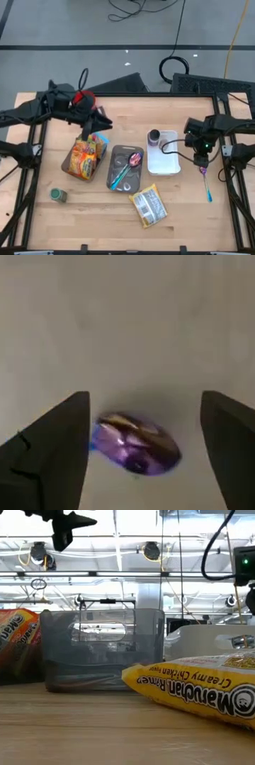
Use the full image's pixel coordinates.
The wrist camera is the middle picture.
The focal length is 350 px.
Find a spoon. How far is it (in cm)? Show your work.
Position in the image: (135, 444)
Opposite edges: (124, 467), (147, 422)
Span in pixels = sqrt((147 - 124)**2 + (467 - 422)**2) = 51 px
Physical span ~ 2.4 cm
Depth = focal length * physical span / span in pixels = 350 * 2.4 / 51 = 16.5 cm
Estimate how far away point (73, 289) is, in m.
0.162
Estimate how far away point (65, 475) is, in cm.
7.3
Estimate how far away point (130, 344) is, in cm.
16.1
